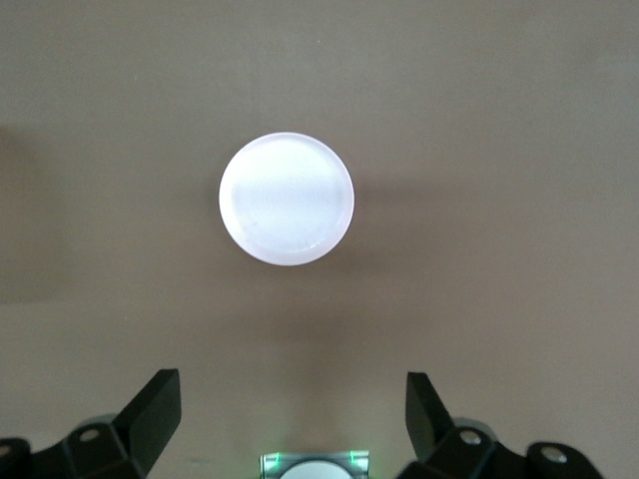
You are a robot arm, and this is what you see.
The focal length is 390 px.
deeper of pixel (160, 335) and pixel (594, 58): pixel (160, 335)
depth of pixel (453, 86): 51.2 centimeters
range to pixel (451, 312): 60.9 centimeters
